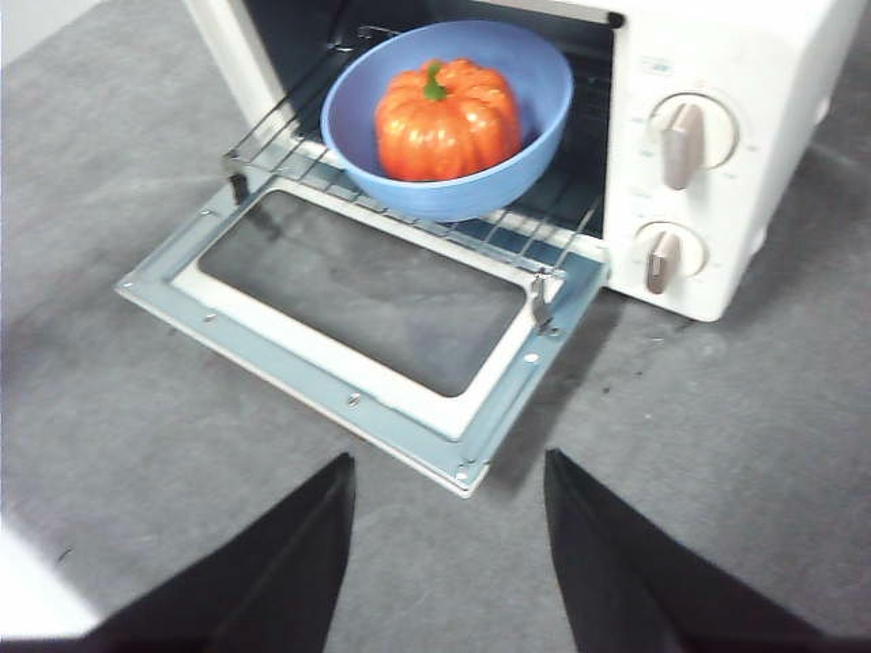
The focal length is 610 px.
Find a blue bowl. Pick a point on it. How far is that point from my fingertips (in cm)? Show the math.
Where the fingertips would meet: pixel (451, 472), depth ≈ 12.3 cm
Blue bowl: pixel (536, 71), depth ≈ 33.6 cm
Ahead = object depth - fingertip depth = 33.6 - 12.3 = 21.3 cm
Right of the fingertips ≈ 4.8 cm
Down from the fingertips ≈ -16.8 cm
Straight-line distance = √(ahead² + right² + down²) = √(21.3² + 4.8² + (-16.8)²) = 27.5 cm
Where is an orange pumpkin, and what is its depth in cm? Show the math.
Location: (445, 116)
Edges: (376, 129), (516, 109)
Span in pixels = √((516 - 376)² + (129 - 109)²) = 141 px
True span ≈ 7.6 cm
Distance from the camera = focal length · true span / span in pixels = 610 · 7.6 / 141 = 32.9 cm
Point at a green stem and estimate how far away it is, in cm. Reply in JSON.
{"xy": [433, 91], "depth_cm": 32.0}
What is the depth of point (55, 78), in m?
0.697
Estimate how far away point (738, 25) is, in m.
0.215
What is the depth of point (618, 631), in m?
0.083
